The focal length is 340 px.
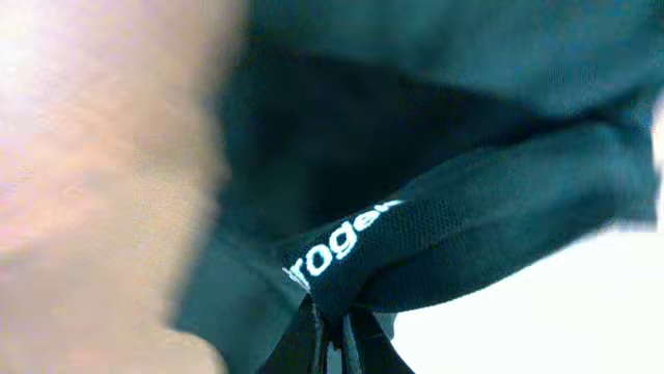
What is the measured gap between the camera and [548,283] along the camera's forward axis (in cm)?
19.0

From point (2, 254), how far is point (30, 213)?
3.7 centimetres

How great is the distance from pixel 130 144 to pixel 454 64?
0.20 m

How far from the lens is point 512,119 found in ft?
0.57

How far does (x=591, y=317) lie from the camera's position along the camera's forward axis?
18.8cm

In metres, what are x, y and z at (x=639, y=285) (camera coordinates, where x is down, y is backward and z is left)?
(0.054, -0.184, -0.169)

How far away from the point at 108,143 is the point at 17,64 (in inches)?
3.21

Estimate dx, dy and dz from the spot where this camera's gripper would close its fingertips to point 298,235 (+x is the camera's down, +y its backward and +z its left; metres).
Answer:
(-0.005, -0.108, 0.021)

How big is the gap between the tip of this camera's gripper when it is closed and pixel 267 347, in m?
0.14

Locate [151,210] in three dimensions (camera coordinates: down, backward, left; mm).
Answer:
(15, -215, 117)

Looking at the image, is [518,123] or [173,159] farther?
[173,159]

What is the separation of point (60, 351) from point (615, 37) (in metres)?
0.38

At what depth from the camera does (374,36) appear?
0.18 metres

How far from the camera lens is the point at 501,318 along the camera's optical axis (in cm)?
19.4

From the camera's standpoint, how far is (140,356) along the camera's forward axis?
0.732ft

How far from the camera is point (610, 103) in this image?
0.17 meters

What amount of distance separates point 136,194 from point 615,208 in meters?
0.28

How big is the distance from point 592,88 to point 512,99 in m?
0.04

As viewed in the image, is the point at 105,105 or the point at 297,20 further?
the point at 105,105

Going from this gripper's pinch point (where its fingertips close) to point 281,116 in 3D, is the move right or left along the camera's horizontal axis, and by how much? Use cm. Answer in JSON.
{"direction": "left", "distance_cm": 3.0}

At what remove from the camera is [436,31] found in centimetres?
17.8

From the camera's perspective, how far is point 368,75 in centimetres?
18.8

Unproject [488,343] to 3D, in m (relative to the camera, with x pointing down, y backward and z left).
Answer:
(0.091, -0.196, -0.090)

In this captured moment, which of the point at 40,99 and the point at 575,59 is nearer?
the point at 575,59

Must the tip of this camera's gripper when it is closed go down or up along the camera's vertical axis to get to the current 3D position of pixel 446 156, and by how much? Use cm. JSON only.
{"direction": "up", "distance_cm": 5.1}
